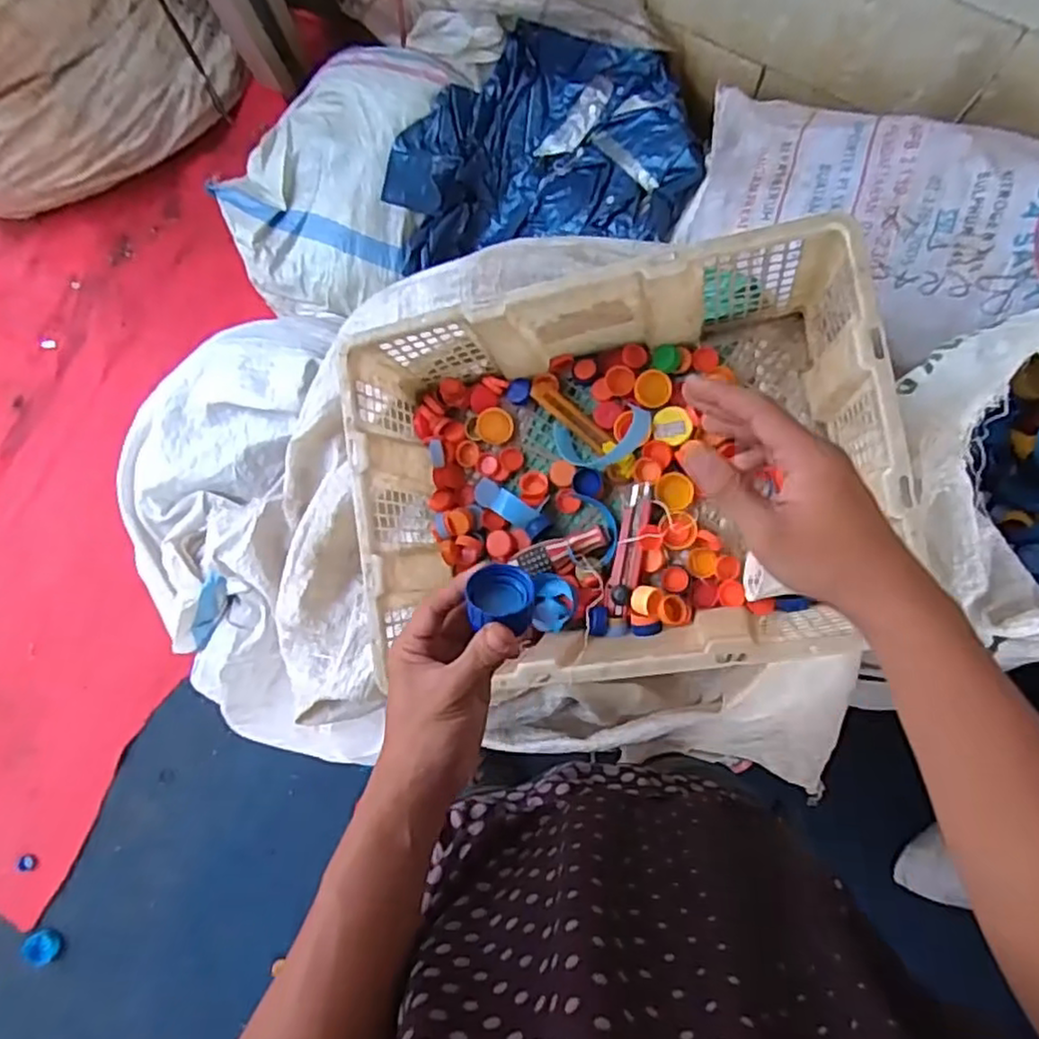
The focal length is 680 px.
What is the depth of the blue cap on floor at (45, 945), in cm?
135.5
